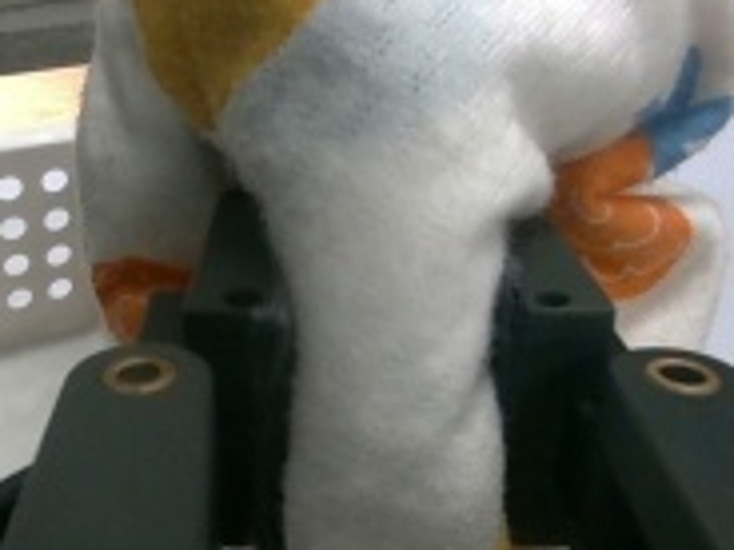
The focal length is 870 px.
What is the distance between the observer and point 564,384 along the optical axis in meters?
0.09

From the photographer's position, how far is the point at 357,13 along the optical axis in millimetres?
82

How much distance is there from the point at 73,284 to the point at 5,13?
166.3 centimetres

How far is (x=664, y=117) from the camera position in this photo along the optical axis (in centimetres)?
10.6

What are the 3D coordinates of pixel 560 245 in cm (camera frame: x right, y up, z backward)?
(2.1, 0.3, -9.6)

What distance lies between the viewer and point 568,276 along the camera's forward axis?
0.297 feet

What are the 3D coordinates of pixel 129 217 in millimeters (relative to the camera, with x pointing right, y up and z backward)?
(-30, 7, -107)

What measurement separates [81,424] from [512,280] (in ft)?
0.15

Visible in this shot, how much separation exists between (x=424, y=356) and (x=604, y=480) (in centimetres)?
2.1

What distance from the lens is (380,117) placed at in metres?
0.08

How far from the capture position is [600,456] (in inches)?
3.30

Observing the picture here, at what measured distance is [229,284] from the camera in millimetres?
86

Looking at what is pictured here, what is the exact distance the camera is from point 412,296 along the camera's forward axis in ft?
0.28

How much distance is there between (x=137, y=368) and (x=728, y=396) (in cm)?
5.3

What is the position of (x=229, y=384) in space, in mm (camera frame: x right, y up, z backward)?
(-14, -11, -84)

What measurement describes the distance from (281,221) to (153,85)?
0.03 m

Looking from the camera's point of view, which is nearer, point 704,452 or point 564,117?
point 704,452

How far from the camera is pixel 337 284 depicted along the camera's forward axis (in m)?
0.09

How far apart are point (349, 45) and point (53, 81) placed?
424 mm
